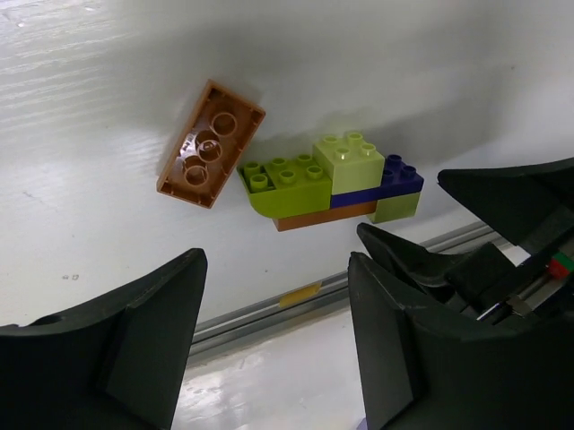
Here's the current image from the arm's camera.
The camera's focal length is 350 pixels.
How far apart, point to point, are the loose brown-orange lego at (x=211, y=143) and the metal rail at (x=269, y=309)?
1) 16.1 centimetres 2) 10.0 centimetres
1
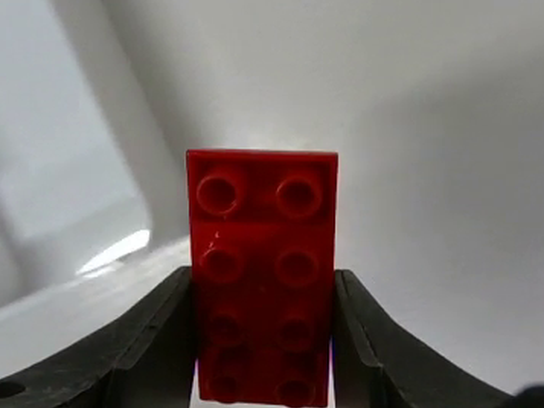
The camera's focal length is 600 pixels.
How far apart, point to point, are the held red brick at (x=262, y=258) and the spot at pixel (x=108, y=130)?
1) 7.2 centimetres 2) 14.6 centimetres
2
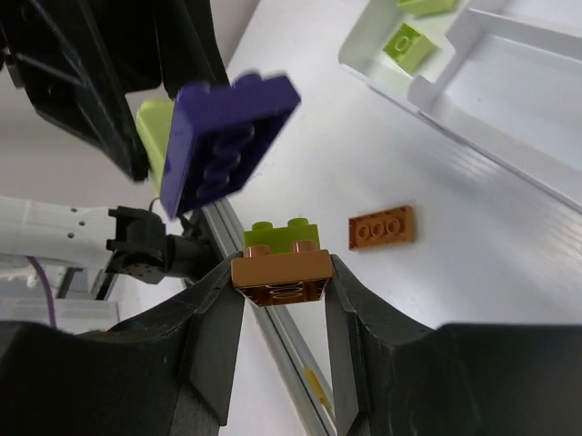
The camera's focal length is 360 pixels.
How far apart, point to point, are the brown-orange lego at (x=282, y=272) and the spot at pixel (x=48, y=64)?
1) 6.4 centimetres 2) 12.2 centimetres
2
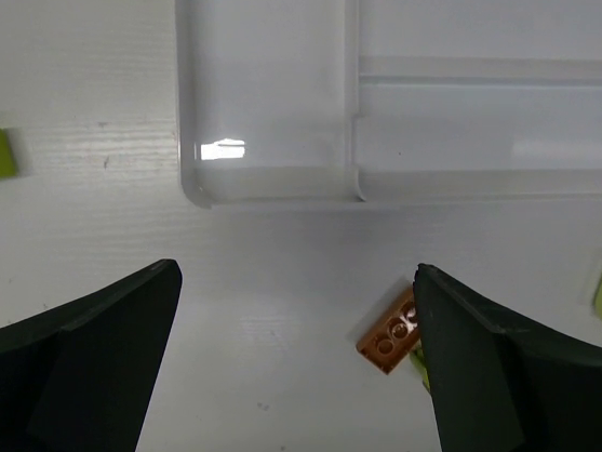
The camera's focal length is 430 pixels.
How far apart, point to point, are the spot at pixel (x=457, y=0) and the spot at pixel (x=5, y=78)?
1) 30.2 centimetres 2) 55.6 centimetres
1
